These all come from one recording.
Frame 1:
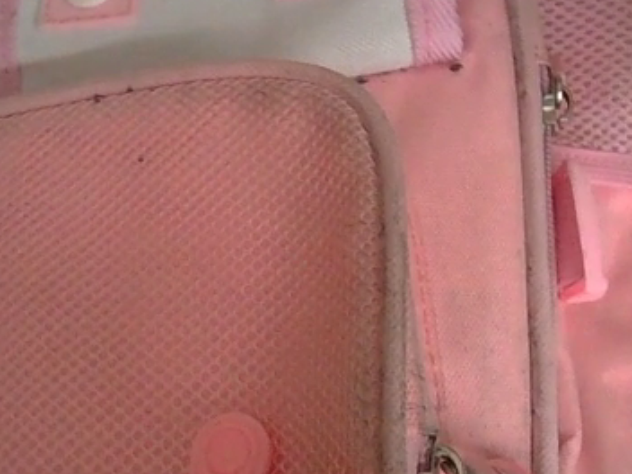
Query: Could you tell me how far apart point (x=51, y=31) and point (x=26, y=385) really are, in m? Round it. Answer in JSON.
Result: {"answer_m": 0.09}
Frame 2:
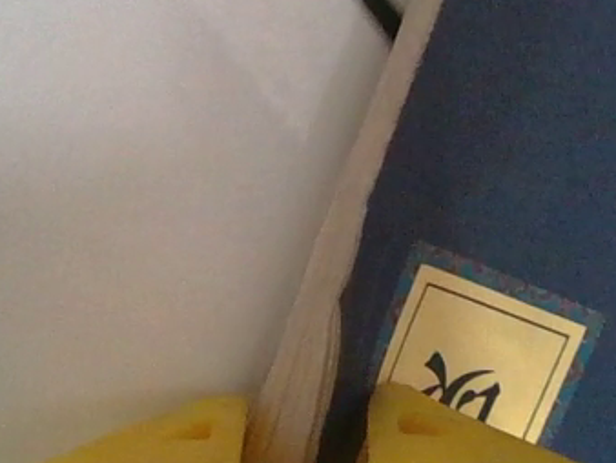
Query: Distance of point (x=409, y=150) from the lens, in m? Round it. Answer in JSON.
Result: {"answer_m": 0.09}
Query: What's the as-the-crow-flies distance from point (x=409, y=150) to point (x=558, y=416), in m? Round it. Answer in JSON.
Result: {"answer_m": 0.05}
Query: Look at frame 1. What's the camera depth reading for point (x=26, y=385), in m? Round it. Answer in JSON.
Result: {"answer_m": 0.14}
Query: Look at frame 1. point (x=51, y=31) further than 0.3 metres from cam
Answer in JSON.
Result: {"answer": false}
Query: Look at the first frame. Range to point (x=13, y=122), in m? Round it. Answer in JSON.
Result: {"answer_m": 0.16}
